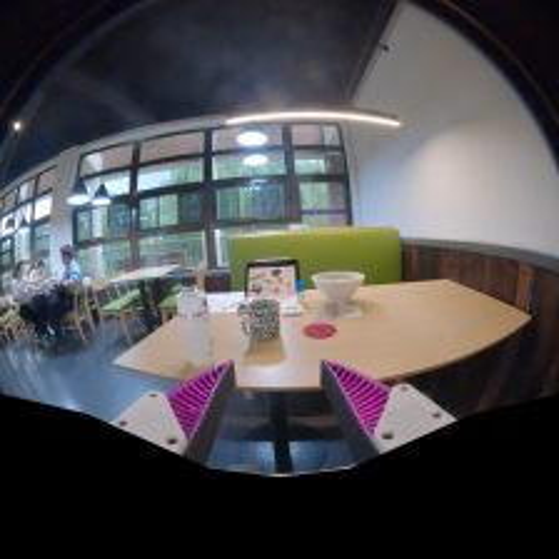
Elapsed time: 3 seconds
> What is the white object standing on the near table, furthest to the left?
A bottle
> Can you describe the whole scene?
This is an indoor seating area that looks like a café or canteen, with large windows and hanging lamps. In front of the gripper is a light wooden table holding several items, with a padded seat behind it. A few people are sitting at the far left.
> What's the distance from my viewpoint to the red coaster at <320, 328>? Give it in m. A rough figure will do. Leave out the unit.
0.6
> Depth-wise, the spot at pixel <430, 178> or the wooden table at <413, 328>: which comes first?
wooden table at <413, 328>
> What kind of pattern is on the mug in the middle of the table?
It has a speckled black and white pattern all over.
> the green bench at <320, 253> further than 2.4 meters from cam
(Y/N)
N
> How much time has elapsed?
3 seconds have elapsed.
